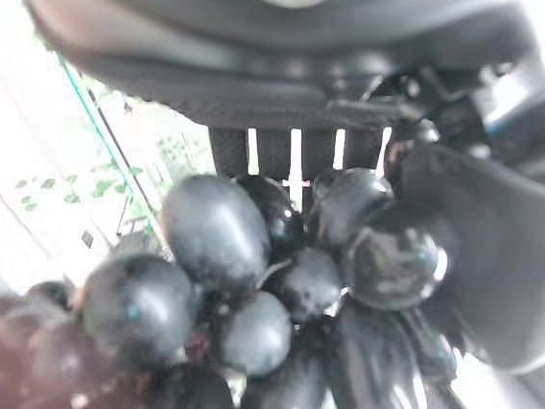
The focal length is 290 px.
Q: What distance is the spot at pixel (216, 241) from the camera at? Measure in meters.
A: 0.058 metres
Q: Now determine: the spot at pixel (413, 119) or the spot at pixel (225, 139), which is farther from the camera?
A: The spot at pixel (225, 139)
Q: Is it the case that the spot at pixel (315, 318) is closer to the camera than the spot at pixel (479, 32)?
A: No
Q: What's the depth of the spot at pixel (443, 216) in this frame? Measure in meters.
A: 0.062 metres
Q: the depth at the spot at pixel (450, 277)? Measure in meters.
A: 0.063 metres
